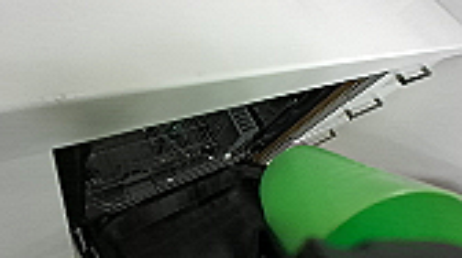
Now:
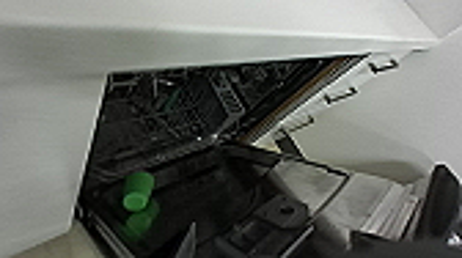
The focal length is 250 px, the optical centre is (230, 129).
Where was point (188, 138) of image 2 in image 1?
[199, 158]
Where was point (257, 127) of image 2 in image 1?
[270, 146]
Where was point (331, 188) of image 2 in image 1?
hidden
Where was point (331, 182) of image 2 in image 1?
hidden
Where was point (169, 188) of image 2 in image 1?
[177, 215]
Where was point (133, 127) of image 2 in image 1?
[141, 149]
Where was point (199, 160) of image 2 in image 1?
[210, 183]
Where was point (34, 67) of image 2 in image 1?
out of view
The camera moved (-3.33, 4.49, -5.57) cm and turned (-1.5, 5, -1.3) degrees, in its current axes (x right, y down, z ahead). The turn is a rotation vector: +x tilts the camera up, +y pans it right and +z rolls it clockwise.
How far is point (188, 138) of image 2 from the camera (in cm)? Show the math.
Same point in image 1: (199, 158)
Lens distortion: small
With the camera's turn undone = (199, 158) rotated by (1.5, -5, 1.3) degrees = (176, 151)
Shift in y = 151 - 138 = 13 px
Pixels from centre = 151 - 129 = 22 px
Depth = (focal length * move down - pixels from centre * move ahead) / shift = (250 * 4.49 - 22 * (-5.57)) / 13 = (1122.5 - (-122.54)) / 13 = 1245.04 / 13 = 95.8 cm
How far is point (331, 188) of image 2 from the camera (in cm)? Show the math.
Same point in image 1: hidden, so can't triangulate
Depth ~ 63.1 cm
